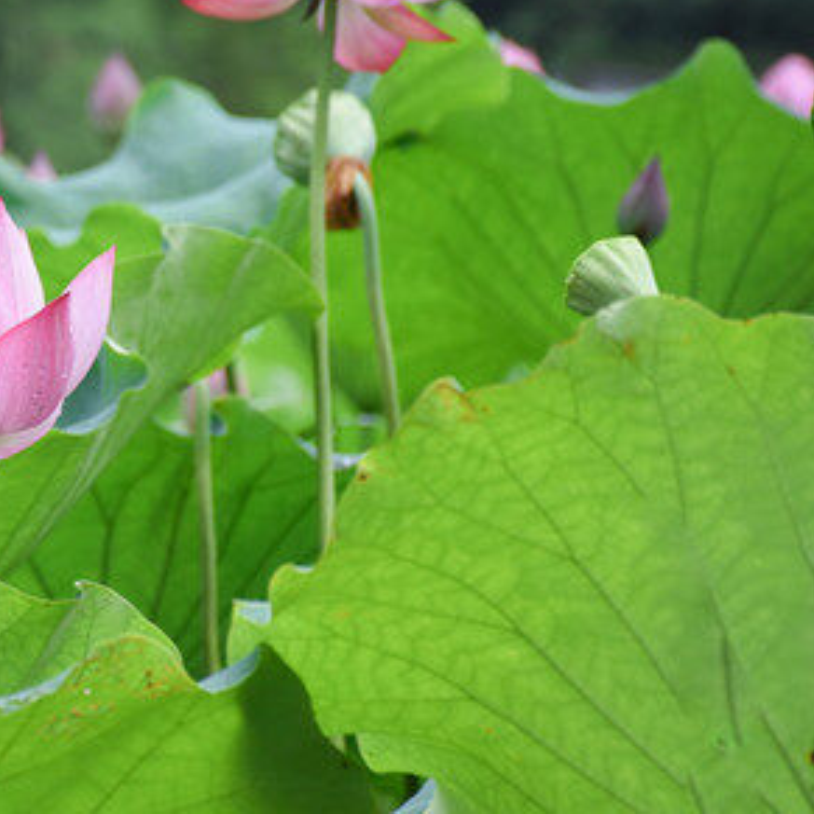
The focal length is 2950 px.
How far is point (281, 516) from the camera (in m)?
1.40
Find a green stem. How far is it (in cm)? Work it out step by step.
Position in the image: (323, 297)
Edges: (323, 62), (323, 549)
Apparent size = 549 - 62 = 487 px
Real size ≈ 21.2 cm
Depth = focal length * real size / apparent size = 2950 * 21.2 / 487 = 128.4 cm
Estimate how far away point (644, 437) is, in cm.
104.2
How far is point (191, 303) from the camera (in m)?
1.24
